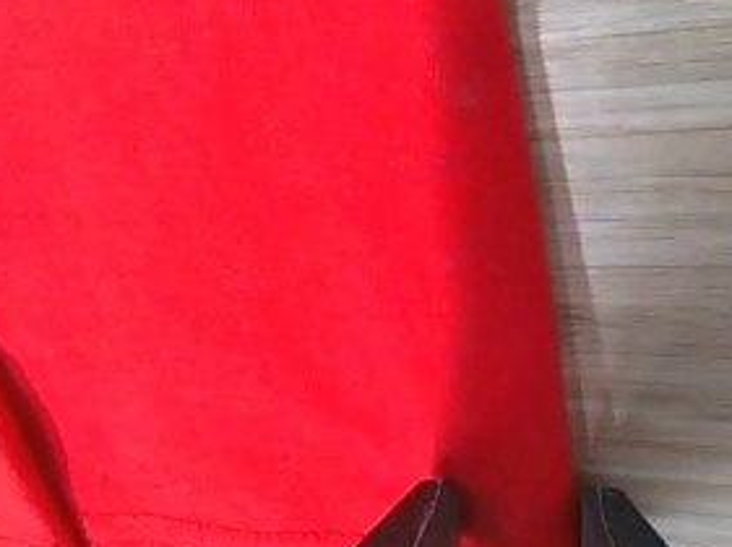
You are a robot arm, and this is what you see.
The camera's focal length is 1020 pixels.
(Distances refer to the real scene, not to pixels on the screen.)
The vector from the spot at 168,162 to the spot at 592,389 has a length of 6.7cm.
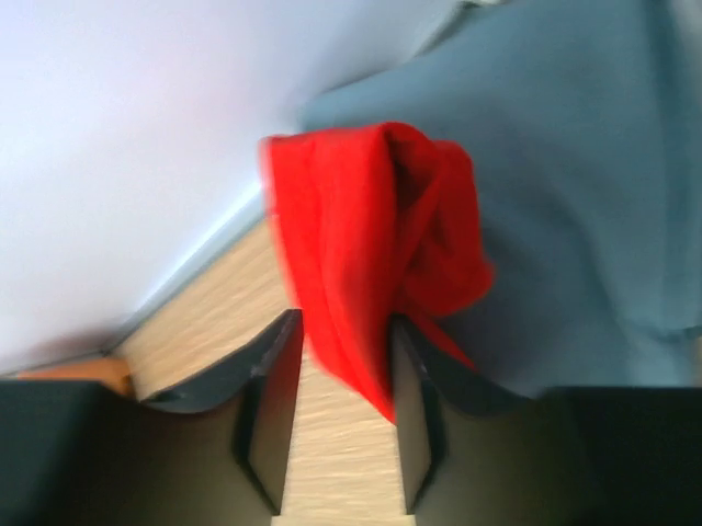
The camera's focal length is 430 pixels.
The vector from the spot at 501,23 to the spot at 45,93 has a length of 24.9cm.
